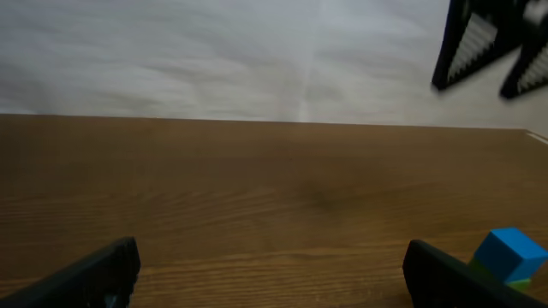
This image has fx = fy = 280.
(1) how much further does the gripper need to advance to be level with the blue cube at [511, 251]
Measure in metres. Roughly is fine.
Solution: around 0.13 metres
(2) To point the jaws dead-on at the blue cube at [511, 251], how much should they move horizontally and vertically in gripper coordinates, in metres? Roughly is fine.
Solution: 0.22 metres to the right and 0.12 metres down
